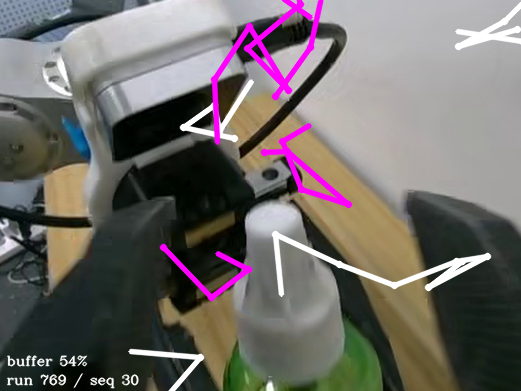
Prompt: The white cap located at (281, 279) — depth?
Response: Close to 10.4 centimetres.

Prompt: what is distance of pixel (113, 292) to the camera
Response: About 7.1 centimetres from the camera.

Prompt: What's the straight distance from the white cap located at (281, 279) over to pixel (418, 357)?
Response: Straight line: 24.1 centimetres.

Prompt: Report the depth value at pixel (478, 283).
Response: Its depth is about 7.6 centimetres.

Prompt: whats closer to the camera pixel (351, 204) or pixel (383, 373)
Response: Pixel (383, 373) is closer to the camera.

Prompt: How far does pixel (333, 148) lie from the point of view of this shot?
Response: It's roughly 50.1 centimetres from the lens.

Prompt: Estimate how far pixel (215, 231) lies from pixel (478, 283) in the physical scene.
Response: I get 9.8 centimetres.

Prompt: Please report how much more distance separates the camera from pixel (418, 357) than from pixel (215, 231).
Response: 14.8 centimetres.

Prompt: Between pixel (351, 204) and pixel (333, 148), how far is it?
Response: The distance is about 9.0 centimetres.

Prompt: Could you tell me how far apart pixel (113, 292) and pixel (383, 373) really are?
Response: Close to 9.9 centimetres.

